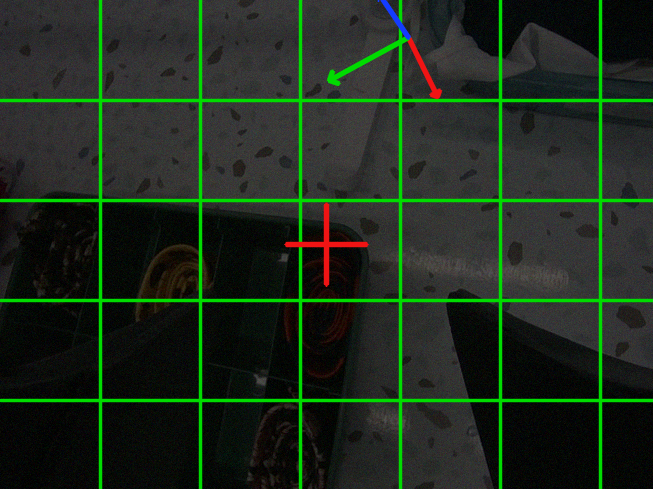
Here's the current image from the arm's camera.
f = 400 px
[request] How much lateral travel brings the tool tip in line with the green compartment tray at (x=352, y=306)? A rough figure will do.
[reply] Right: 15 mm.
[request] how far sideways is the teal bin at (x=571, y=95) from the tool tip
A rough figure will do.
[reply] Right: 169 mm.
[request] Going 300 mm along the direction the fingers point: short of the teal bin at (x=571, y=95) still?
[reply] No.
